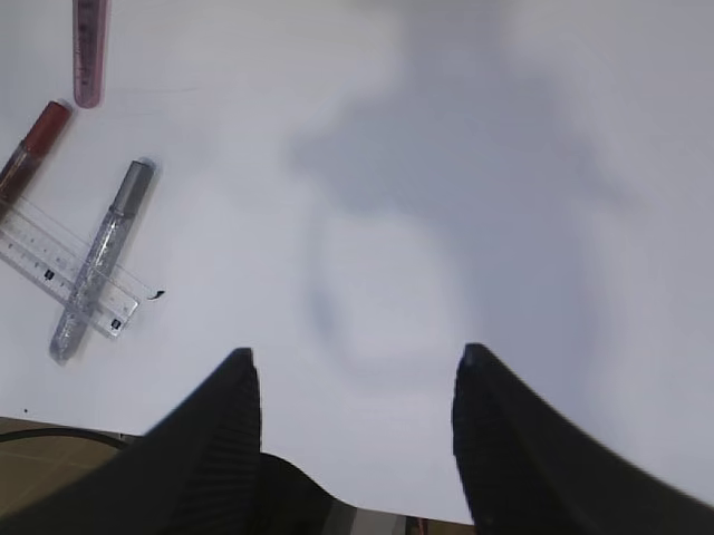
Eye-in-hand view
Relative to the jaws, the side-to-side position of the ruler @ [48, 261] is 17.8 centimeters to the left.
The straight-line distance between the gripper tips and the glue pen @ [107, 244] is 24.9 centimeters.
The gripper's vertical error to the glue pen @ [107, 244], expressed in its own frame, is 5.9 centimeters down.
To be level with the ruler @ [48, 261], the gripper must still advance 20.0 centimeters.
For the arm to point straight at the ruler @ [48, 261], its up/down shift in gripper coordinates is 7.1 centimeters down.
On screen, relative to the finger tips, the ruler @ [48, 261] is higher.
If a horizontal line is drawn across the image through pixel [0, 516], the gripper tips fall above it.
